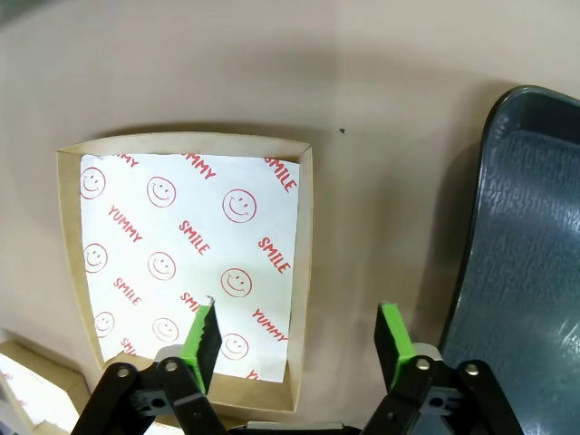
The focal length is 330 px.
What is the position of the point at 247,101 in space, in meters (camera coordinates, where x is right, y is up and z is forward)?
(-0.021, 0.060, 0.153)

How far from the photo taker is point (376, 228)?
0.16 metres

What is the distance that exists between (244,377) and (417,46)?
0.21 m

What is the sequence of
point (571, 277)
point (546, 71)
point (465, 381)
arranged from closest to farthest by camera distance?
point (465, 381) < point (546, 71) < point (571, 277)

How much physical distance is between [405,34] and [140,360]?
9.71 inches

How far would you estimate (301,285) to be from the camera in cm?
17.1

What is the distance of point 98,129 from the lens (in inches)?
6.49

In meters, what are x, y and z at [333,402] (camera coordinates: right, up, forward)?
(0.029, -0.122, 0.202)

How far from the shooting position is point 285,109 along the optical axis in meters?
0.15

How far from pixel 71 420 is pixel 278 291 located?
0.29 metres

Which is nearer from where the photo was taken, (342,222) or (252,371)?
(342,222)

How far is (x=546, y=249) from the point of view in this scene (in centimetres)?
14.8

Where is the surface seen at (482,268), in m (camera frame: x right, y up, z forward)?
(0.103, -0.024, 0.156)

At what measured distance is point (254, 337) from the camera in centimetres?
18.7

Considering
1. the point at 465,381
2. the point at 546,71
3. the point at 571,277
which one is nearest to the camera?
the point at 465,381

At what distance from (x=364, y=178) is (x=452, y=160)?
0.153 ft

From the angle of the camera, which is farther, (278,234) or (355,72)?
(278,234)

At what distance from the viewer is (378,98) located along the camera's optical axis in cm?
14.6

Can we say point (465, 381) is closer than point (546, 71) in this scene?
Yes

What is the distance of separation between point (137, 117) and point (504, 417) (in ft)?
0.67

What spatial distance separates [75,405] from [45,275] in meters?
0.11

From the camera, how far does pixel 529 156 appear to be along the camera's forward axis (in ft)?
0.45

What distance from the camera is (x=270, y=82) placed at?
14.9cm
